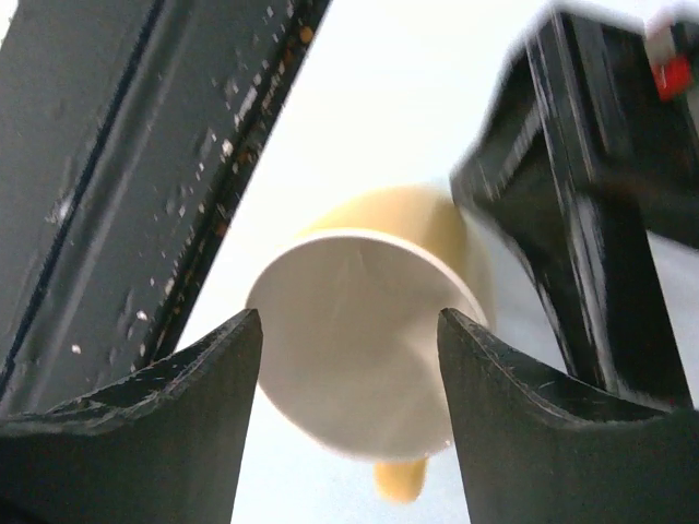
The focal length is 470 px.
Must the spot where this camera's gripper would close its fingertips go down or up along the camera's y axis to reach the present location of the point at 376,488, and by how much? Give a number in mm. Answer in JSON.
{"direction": "down", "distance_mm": 105}

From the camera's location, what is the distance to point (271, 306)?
173 millimetres

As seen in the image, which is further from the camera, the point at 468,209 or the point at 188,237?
the point at 188,237

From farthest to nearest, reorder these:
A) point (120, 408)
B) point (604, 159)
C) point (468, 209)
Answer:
point (468, 209), point (604, 159), point (120, 408)

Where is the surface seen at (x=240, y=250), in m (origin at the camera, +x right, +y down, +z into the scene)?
(-0.056, -0.006, 0.241)

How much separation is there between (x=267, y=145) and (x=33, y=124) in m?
0.113

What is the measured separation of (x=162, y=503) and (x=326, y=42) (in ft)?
0.715

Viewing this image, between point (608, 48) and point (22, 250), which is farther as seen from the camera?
point (22, 250)

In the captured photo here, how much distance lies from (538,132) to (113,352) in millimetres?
224

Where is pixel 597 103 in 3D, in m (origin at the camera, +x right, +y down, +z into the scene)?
(0.056, -0.036, 0.106)

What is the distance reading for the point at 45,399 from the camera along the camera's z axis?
0.242 meters

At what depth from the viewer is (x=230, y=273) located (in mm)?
242

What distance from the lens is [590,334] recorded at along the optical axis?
95 millimetres

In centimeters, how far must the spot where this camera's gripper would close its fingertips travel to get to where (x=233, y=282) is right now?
11.1

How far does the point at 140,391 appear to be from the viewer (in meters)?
0.082

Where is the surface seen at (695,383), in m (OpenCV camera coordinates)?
(0.189, 0.067, 0.254)

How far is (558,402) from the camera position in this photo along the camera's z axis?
0.076 meters

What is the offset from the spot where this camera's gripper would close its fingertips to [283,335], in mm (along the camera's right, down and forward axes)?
(-25, 10, 28)

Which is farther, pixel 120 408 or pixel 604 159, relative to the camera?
pixel 604 159

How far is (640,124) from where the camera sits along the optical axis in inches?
4.25

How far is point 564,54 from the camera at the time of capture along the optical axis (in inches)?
4.27

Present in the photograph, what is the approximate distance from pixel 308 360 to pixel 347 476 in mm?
105

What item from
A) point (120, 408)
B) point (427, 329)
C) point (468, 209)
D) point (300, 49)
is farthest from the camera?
point (300, 49)

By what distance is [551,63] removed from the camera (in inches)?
4.34

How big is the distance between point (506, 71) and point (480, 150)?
0.035 metres

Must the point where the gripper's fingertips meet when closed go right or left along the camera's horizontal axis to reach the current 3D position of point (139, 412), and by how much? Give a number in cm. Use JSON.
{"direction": "left", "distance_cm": 3.1}

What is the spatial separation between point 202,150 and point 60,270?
0.094 meters
